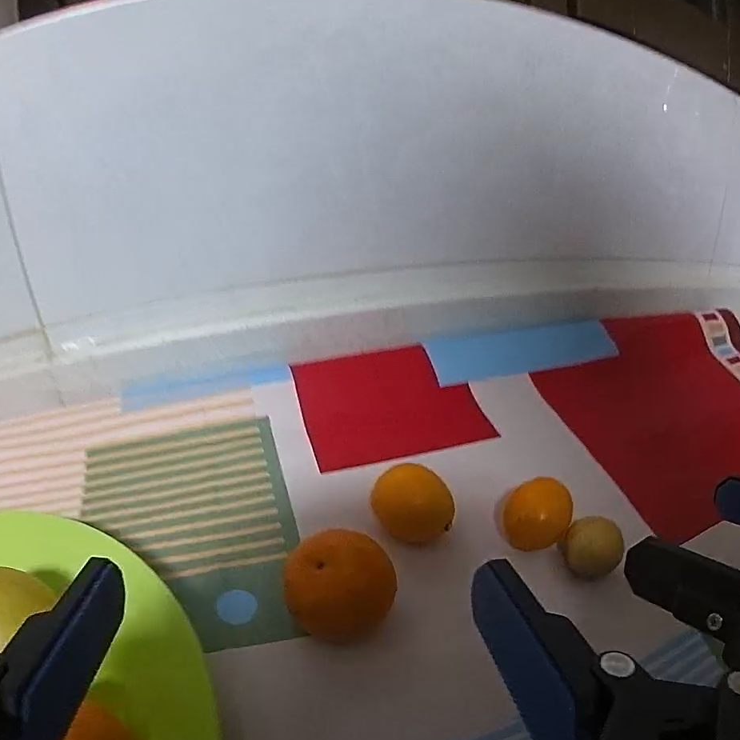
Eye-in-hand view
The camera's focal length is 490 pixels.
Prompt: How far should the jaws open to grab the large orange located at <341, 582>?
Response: around 0.040 metres

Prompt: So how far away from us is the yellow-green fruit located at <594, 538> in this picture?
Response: around 0.177 metres

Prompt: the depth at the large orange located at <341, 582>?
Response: around 0.163 metres

